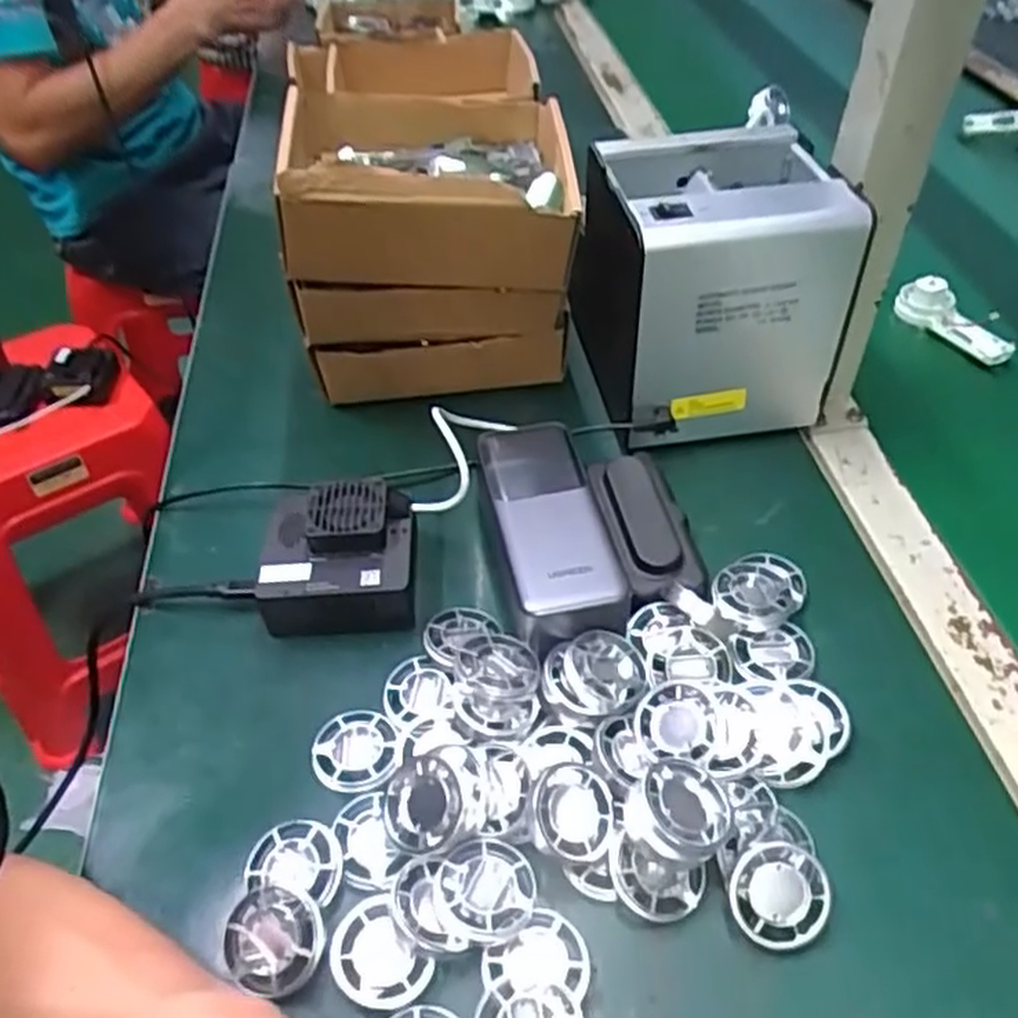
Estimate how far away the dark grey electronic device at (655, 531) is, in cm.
47.2
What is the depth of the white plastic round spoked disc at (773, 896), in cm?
33.2
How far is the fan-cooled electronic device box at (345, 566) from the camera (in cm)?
45.7
